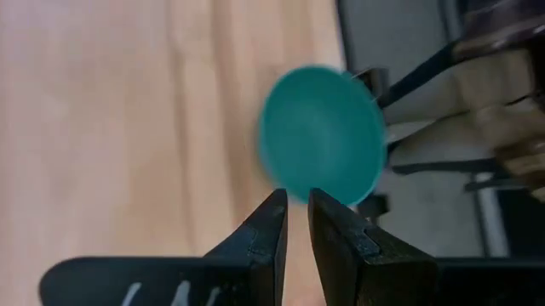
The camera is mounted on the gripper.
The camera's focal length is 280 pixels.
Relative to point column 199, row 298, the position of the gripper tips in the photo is higher.
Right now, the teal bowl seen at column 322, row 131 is 24 cm from the gripper tips.
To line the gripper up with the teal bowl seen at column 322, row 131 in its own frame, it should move 5 cm right and 3 cm down.
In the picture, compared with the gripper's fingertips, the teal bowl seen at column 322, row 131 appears higher.
